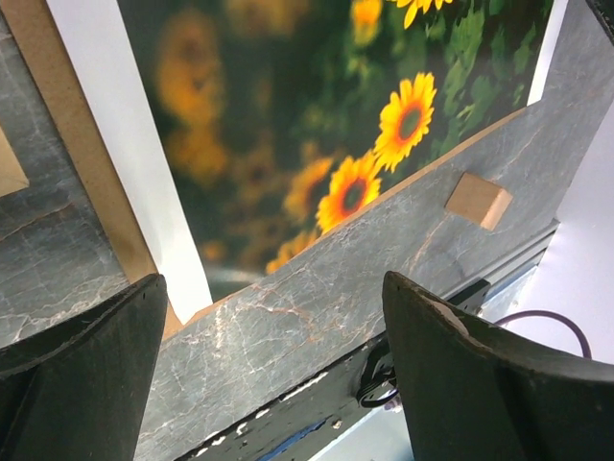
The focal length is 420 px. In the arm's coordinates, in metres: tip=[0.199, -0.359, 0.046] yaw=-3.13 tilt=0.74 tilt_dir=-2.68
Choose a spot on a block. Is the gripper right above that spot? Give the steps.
Block: pixel (479, 201)
Spot straight below the gripper: (220, 241)
Gap right in the picture ~ 0.198 m
Gap up in the picture ~ -0.044 m, ignoring height (the point only appears above the landing spot because of the viewpoint)
Picture right, in the arm's axes = (cos(yaw), sin(yaw)) = (cos(-3.13), sin(-3.13)) = (-1.000, -0.012)
Picture up, in the arm's axes = (-sin(yaw), cos(yaw)) = (0.012, -1.000)
Move = gap right * picture right + gap up * picture up = 0.198 * (-1.000, -0.012) + (-0.044) * (0.012, -1.000) = (-0.199, 0.042) m
Target = tip + move = (0.199, -0.359) + (-0.199, 0.042) = (0.000, -0.317) m
Length of the move = sqrt((-0.199)**2 + 0.042**2) = 0.203 m
Lined up (within 0.02 m)? 0.203 >= 0.02, so no
